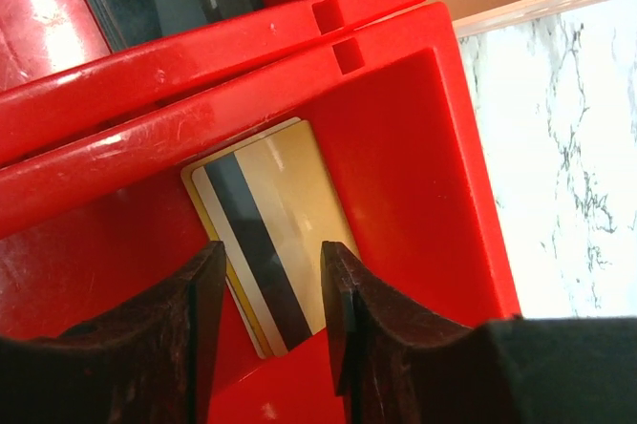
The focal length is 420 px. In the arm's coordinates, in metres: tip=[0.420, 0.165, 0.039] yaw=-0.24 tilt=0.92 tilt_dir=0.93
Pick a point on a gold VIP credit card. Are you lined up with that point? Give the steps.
Gold VIP credit card: pixel (261, 185)
Spot straight below the gripper: (255, 241)
Offset right in the image ≈ 0.003 m
Offset up in the image ≈ 0.022 m
Image right, in the arm's axes = (cos(yaw), sin(yaw)) = (cos(-0.24), sin(-0.24)) = (0.971, -0.238)
Image up, in the arm's axes = (-sin(yaw), cos(yaw)) = (0.238, 0.971)
Move = offset right × image right + offset up × image up = 0.003 × (0.971, -0.238) + 0.022 × (0.238, 0.971) = (0.008, 0.021) m
New position = tip + move = (0.420, 0.165) + (0.008, 0.021) = (0.428, 0.186) m
Distance to move = √(0.008² + 0.021²) = 0.022 m
Lined up (within 0.02 m)? 0.022 ≥ 0.02, so no
